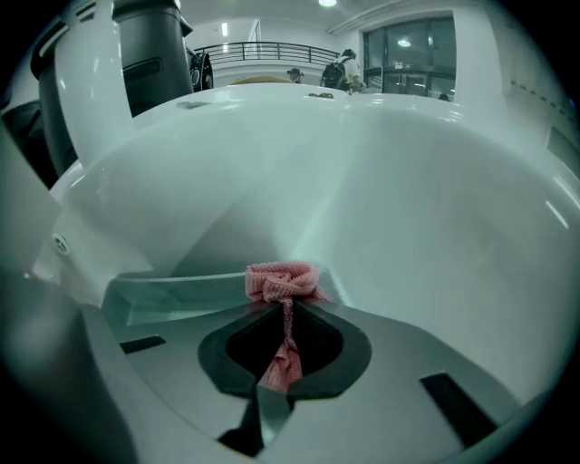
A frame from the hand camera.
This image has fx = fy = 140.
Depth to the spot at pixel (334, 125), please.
6.8 cm
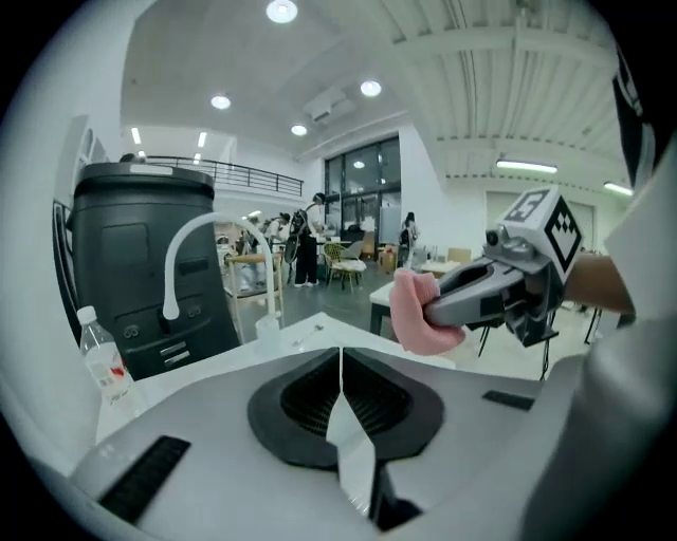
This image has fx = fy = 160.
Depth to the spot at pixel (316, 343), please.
47.7 cm
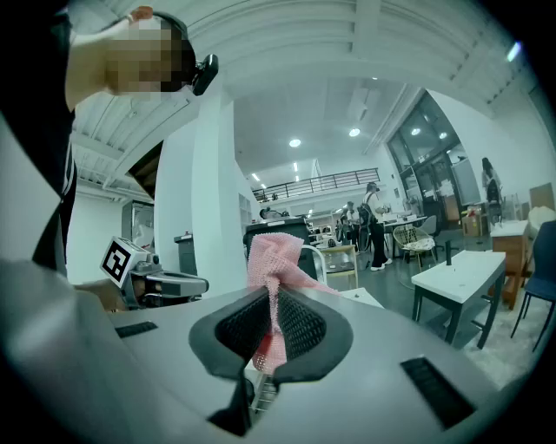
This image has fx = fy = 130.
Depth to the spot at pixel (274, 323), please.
9.9 cm
